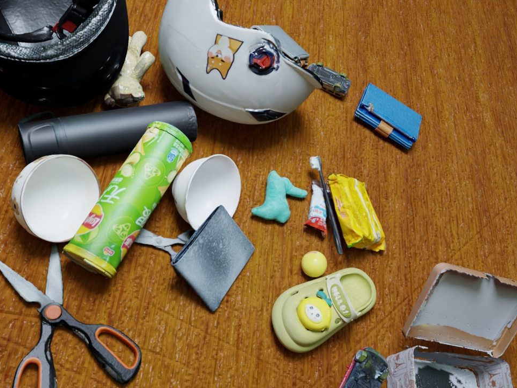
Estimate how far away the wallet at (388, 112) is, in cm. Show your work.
Edge pixels: (360, 98), (418, 135)
True span across the view: about 13.6 cm
Span in the image = sqrt((418 - 360)^2 + (135 - 98)^2) = 69 px
Focal length: about 490 px
Depth = focal length * true span / span in the image = 490 * 13.6 / 69 = 96.6 cm
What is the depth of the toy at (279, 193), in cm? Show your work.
Edge pixels: (287, 178), (263, 218)
True span across the view: about 7.7 cm
Span in the image = sqrt((287 - 263)^2 + (218 - 178)^2) = 47 px
Depth = focal length * true span / span in the image = 490 * 7.7 / 47 = 80.3 cm
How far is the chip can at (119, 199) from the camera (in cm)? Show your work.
Edge pixels: (179, 130), (84, 268)
True span across the view: about 22.7 cm
Span in the image = sqrt((179 - 84)^2 + (268 - 130)^2) = 168 px
Depth = focal length * true span / span in the image = 490 * 22.7 / 168 = 66.2 cm
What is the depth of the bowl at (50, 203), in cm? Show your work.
Edge pixels: (10, 198), (99, 198)
True span across the view: about 11.6 cm
Span in the image = 99 - 10 = 89 px
Depth = focal length * true span / span in the image = 490 * 11.6 / 89 = 63.9 cm
